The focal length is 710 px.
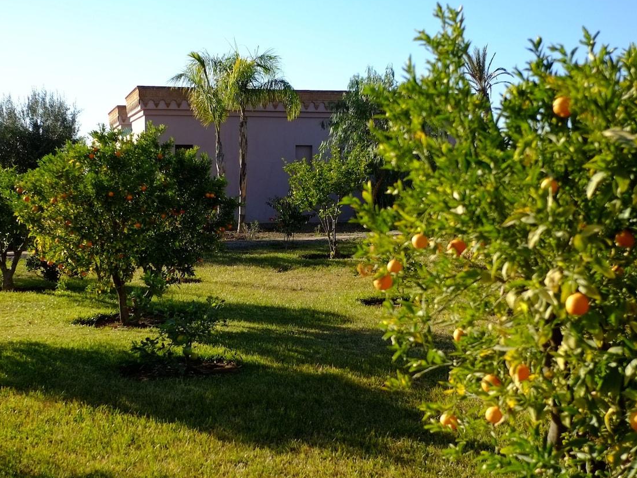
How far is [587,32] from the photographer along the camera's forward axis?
2.26 metres

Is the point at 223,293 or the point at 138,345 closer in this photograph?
the point at 138,345

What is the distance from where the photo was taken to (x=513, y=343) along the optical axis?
6.67 ft

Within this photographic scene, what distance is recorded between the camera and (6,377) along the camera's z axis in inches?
263

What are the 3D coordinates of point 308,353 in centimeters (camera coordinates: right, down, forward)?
(-13, 134, 835)

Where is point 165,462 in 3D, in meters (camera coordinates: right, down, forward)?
(-1.05, 1.53, 4.78)

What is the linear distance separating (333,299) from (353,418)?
696 cm

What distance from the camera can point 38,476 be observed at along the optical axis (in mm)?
4403

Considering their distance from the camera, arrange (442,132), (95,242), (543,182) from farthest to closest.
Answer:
1. (95,242)
2. (442,132)
3. (543,182)

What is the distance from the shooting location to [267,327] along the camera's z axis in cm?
1003

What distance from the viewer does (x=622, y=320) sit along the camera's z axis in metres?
1.99

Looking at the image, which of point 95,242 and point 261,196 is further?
point 261,196

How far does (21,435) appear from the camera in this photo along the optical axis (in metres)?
5.12

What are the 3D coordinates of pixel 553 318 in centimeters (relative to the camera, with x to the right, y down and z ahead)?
(70, 24, 225)

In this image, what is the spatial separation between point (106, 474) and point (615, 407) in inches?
135

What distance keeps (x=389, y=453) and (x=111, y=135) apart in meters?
6.27

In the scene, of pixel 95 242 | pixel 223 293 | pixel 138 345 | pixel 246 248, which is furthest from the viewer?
pixel 246 248

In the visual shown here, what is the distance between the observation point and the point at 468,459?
201 inches

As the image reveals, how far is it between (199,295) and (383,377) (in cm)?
613

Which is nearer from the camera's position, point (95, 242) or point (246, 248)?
point (95, 242)

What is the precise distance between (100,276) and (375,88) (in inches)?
313

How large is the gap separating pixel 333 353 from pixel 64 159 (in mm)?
4408

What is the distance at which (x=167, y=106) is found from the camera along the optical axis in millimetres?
26298
